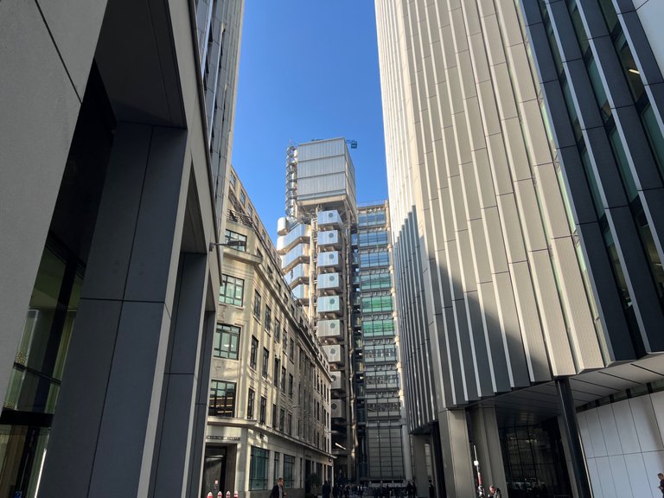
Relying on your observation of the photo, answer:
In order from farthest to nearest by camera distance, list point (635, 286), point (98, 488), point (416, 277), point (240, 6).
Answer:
point (416, 277), point (240, 6), point (635, 286), point (98, 488)

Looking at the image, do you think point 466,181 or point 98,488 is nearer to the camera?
point 98,488

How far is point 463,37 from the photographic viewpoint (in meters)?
26.1

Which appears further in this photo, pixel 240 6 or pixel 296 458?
pixel 296 458

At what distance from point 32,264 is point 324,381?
6524cm

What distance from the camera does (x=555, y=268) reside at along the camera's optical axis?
1873 cm

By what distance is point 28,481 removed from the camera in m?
7.80

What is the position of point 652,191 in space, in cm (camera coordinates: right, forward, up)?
(918, 1360, 165)

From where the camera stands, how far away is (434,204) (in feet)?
82.2

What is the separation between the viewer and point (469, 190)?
23109mm

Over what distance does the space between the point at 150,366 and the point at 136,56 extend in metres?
4.15

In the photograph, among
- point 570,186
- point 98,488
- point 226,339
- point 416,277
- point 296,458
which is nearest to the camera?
point 98,488

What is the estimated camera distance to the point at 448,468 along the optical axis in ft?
77.0

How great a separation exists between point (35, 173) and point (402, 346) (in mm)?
46896

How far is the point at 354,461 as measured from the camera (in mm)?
79688

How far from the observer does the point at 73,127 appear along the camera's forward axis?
3.37m

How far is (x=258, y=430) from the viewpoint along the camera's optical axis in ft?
99.7

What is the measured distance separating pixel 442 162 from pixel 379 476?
208 feet

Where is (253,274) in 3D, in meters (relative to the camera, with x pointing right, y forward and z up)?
(-5.29, 32.09, -1.72)

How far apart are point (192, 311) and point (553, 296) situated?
14.1m

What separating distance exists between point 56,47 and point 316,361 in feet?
187

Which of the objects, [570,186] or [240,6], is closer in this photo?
[570,186]

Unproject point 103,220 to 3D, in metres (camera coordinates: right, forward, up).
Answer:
(-3.34, 6.93, 0.42)
